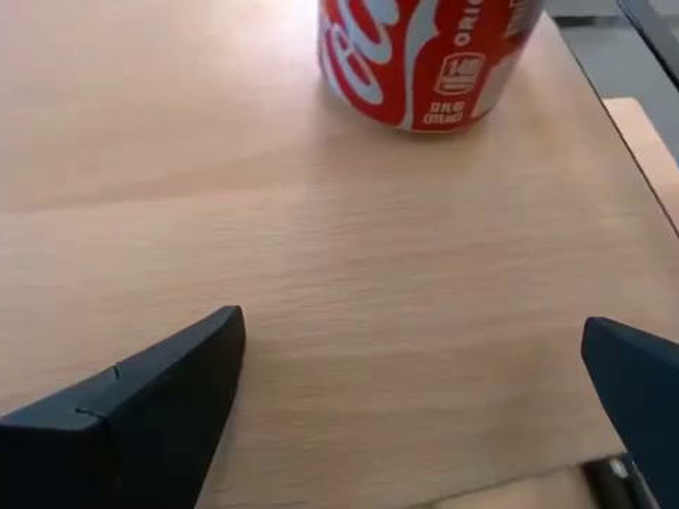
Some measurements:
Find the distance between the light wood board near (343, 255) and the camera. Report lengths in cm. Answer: 12.4
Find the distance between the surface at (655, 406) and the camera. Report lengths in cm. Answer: 7.8
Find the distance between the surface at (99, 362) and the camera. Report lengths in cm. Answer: 10.8
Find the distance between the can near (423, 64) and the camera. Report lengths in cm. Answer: 11.8
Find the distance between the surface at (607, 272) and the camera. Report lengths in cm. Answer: 12.8
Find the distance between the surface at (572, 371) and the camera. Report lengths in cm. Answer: 11.4
